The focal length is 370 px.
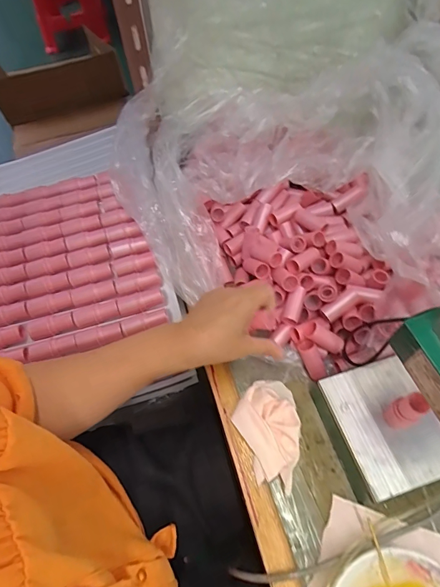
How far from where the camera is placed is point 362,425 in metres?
0.394

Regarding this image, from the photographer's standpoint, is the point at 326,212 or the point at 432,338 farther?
the point at 326,212

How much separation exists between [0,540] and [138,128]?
17.92 inches

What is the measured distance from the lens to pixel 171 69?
1.631 ft

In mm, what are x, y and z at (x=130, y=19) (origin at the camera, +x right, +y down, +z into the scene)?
(-107, -326, 434)

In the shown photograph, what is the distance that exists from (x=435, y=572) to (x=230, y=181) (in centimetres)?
48.3

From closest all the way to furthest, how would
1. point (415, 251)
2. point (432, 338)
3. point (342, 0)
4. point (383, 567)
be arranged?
1. point (432, 338)
2. point (383, 567)
3. point (415, 251)
4. point (342, 0)

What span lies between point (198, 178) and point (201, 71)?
16.8cm

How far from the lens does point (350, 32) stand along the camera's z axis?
22.72 inches

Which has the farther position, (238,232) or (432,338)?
(238,232)

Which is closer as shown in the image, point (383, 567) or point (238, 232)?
point (383, 567)

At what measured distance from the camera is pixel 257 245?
51.0 cm

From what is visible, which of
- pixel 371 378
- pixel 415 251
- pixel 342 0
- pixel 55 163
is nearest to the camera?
pixel 371 378

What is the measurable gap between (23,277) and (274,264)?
13.19 inches

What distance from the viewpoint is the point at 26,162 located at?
3.283 ft

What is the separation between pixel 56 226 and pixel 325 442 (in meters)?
0.456

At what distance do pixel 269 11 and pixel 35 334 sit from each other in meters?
0.546

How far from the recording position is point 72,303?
1.572 feet

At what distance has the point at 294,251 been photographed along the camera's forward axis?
1.623ft

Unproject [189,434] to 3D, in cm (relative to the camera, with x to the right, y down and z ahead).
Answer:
(-4.4, 19.8, 52.8)

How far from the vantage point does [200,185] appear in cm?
54.8

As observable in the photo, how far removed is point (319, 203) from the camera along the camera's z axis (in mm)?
573

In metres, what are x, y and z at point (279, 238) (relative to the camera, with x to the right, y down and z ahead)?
(0.083, -0.078, 0.530)
